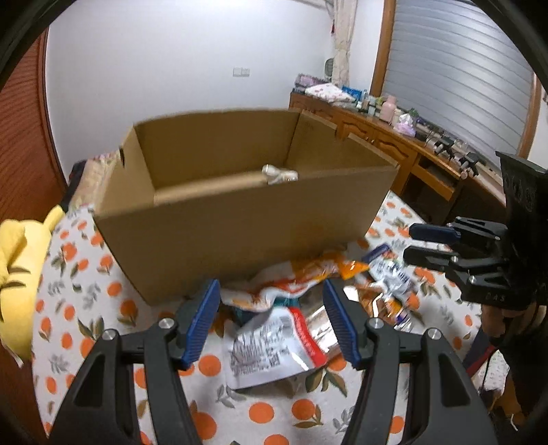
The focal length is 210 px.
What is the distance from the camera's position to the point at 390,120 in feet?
4.401

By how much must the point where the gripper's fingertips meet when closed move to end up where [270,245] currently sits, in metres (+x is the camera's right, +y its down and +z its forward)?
(-0.002, -0.018, 0.067)

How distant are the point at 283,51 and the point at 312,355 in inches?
94.98

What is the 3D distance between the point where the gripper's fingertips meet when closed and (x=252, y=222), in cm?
5.3

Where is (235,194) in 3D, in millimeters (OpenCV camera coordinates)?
(-24, -22, 137)

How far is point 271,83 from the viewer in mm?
1836

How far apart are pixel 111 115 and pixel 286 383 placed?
7.107 feet

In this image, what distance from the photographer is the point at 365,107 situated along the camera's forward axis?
1.518 m

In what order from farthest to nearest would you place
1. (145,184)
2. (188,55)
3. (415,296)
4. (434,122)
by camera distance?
1. (188,55)
2. (434,122)
3. (145,184)
4. (415,296)

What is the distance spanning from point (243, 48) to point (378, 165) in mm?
2053

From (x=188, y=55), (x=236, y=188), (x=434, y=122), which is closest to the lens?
(x=236, y=188)

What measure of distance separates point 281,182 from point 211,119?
0.777 feet

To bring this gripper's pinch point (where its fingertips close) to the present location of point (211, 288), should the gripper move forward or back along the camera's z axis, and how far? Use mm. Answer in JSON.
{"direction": "back", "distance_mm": 24}

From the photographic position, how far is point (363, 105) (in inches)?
60.05

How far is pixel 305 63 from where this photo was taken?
70.35 inches

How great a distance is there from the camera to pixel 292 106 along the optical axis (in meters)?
2.047

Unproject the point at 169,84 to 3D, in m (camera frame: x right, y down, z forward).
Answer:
(-0.914, -1.276, 1.394)

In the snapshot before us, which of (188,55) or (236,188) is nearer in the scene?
(236,188)

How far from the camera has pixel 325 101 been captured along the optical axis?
1.589 meters

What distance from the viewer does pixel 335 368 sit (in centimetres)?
16.0

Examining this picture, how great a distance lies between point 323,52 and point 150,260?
2666mm

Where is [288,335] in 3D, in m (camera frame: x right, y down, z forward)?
(0.013, 0.089, 0.155)

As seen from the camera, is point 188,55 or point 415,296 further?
point 188,55

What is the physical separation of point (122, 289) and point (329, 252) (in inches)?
10.22

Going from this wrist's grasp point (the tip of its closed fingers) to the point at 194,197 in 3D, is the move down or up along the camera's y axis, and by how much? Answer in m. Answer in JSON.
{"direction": "up", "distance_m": 0.053}

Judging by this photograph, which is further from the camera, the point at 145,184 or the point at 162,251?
the point at 145,184

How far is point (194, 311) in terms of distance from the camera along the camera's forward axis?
8.6 centimetres
